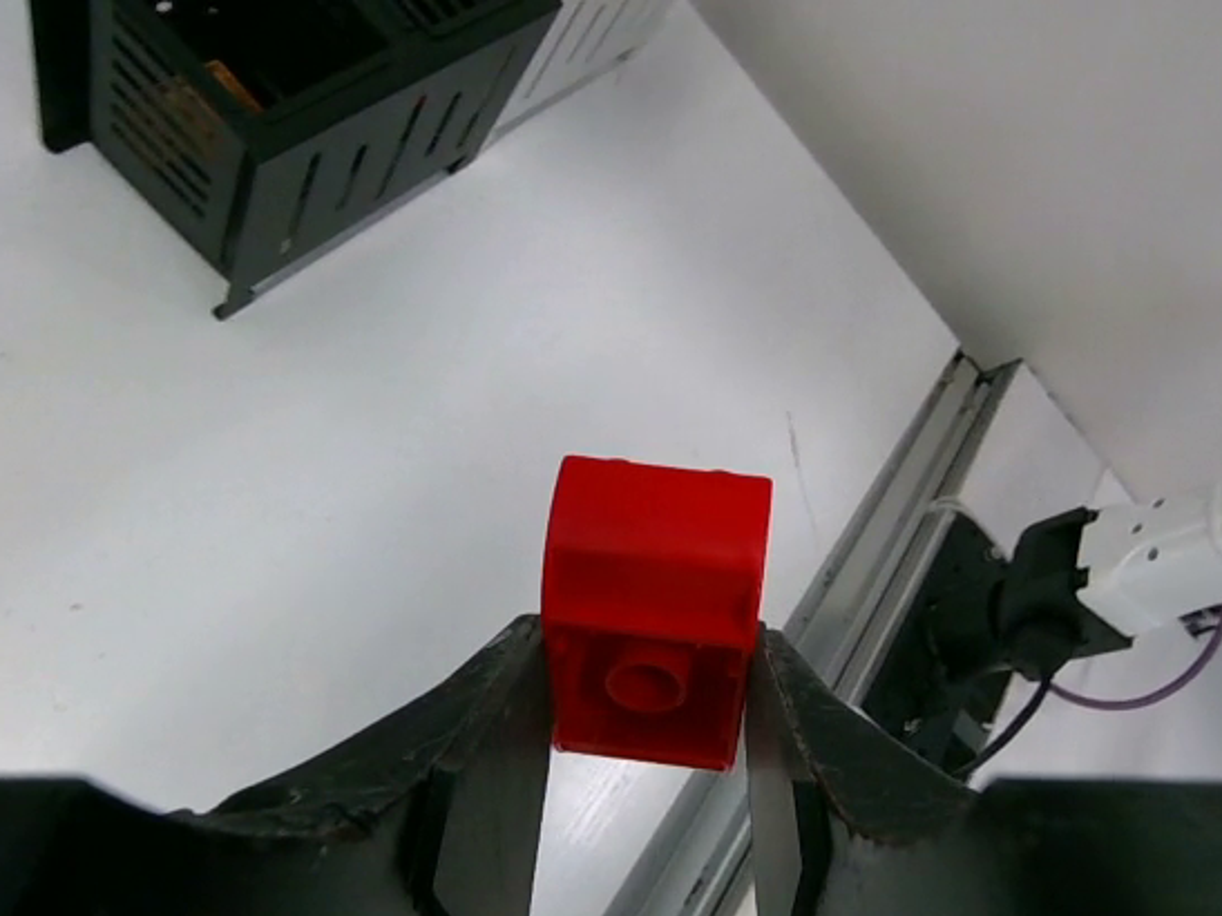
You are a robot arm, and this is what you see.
Before I do anything, I need to know how wide the red lego is. Answer: 33 millimetres
What's the distance from my viewpoint to the red lego? Answer: 132 millimetres
